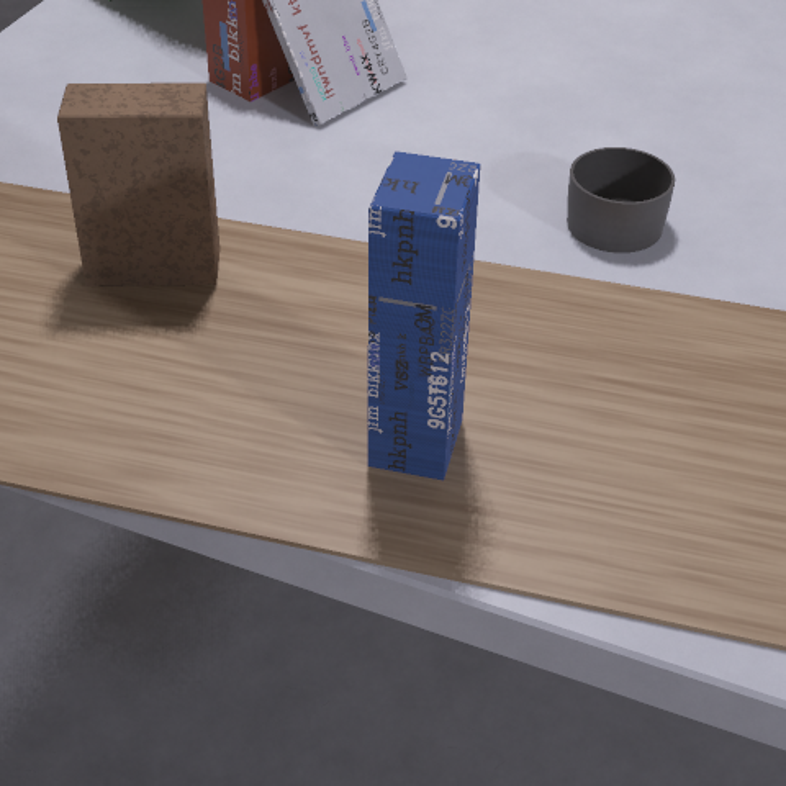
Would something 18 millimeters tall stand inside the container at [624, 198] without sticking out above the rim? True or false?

true

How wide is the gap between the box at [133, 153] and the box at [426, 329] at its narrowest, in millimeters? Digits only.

120

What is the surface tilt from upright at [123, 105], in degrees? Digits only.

90

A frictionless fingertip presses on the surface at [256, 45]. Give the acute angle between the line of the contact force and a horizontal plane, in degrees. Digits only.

0

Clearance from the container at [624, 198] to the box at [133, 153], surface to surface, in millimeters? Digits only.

178

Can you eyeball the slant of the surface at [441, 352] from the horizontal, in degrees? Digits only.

90

